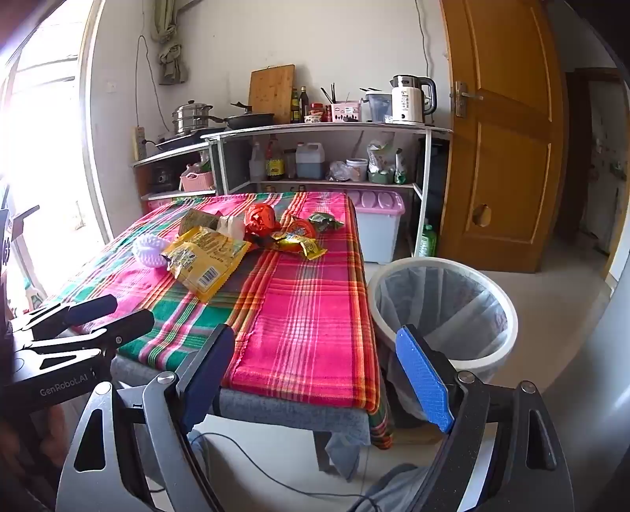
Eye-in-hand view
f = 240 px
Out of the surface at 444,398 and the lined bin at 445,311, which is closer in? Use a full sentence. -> When the surface at 444,398 and the lined bin at 445,311 are compared by distance to the camera, the closer is the surface at 444,398.
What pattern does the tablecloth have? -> It has a plaid pattern, mostly pink and red with green and yellow lines.
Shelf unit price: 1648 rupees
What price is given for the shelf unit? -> 1648 rupees
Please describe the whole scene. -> A table covered with a bright cloth stands in a room, with snack packets and other small items on top of it. Behind it are metal shelves holding pans, bottles, containers and a kettle, with a wooden door to the right and a lined waste bin beside the table. Black gripper arms reach in from the bottom of the view.
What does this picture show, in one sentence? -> It shows black gripper arms in front of a cloth-covered table with packets on it, in a room with kitchen items on shelves.
